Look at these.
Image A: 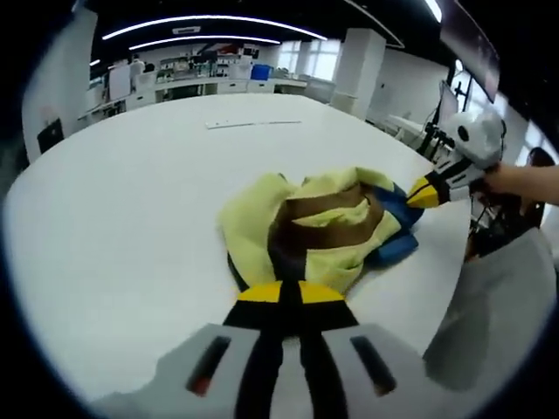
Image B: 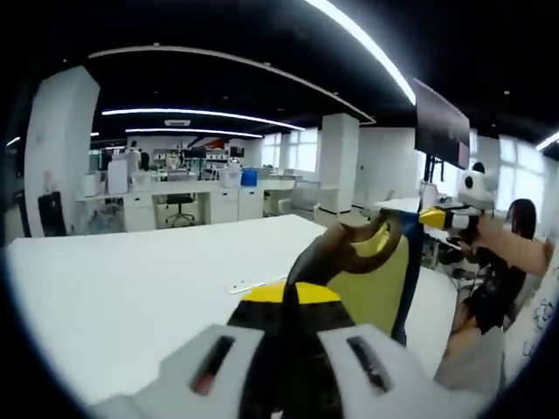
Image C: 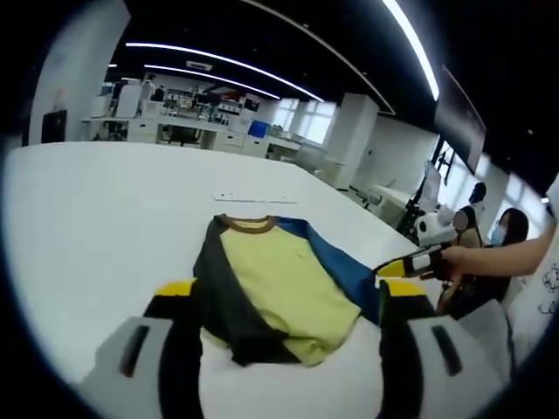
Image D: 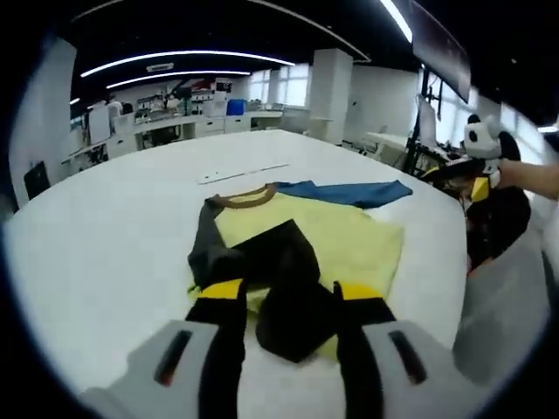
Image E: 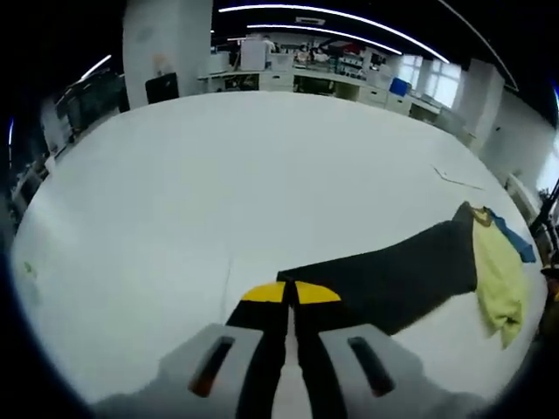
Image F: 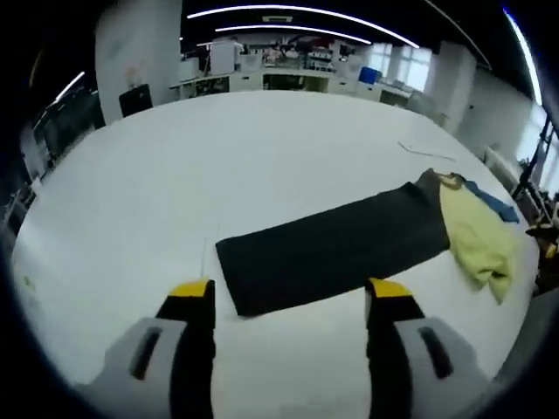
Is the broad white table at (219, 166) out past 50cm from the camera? No.
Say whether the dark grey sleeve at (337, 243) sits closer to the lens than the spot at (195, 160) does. Yes.
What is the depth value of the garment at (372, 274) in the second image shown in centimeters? 16.8
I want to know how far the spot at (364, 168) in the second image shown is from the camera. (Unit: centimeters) 515.0
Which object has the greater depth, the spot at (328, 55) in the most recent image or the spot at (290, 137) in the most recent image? spot at (328, 55) in the most recent image
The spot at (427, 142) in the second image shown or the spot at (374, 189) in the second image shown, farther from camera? spot at (374, 189) in the second image shown
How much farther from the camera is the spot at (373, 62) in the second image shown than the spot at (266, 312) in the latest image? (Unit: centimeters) 191.2
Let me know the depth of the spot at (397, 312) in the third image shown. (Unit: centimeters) 6.5
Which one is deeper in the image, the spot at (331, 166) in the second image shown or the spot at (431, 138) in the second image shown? spot at (331, 166) in the second image shown
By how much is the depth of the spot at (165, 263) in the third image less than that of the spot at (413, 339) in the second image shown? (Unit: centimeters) 5.9
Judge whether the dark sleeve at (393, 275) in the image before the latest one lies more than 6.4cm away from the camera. Yes.
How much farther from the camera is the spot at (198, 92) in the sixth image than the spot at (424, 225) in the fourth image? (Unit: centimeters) 178.0
